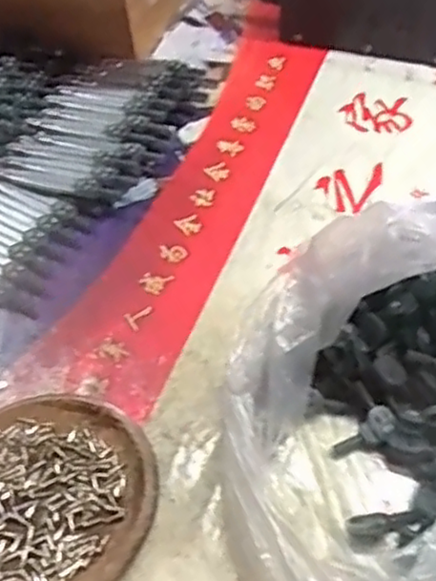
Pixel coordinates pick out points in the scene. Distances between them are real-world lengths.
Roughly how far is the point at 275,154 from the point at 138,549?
30.0 centimetres

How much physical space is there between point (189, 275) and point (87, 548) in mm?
181

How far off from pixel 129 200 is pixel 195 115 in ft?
0.333

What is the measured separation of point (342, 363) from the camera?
376 mm

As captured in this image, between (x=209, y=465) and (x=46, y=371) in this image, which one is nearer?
(x=209, y=465)

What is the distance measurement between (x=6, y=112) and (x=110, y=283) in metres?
0.192

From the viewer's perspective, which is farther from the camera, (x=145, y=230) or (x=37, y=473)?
(x=145, y=230)

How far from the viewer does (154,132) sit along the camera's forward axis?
513mm

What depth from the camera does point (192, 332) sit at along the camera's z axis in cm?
41.4

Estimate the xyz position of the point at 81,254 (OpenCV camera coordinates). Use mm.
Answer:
(-91, -24, 461)

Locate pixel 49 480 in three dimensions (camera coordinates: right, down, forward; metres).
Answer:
(-0.086, 0.097, 0.354)

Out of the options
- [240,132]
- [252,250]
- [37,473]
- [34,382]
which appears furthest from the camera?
[240,132]

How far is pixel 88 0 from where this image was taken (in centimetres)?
54.5

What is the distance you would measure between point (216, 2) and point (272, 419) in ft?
1.440

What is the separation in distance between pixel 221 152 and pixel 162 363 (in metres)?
0.185

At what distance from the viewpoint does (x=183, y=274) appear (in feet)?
1.466

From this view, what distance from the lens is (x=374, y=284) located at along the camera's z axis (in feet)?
1.147

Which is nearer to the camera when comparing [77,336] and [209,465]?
[209,465]

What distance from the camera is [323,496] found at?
0.346 meters

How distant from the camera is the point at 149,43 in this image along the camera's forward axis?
0.591m

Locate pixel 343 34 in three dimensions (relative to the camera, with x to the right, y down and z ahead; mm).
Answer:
(103, -210, 563)

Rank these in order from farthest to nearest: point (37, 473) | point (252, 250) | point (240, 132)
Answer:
point (240, 132)
point (252, 250)
point (37, 473)

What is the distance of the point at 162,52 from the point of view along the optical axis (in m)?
0.600
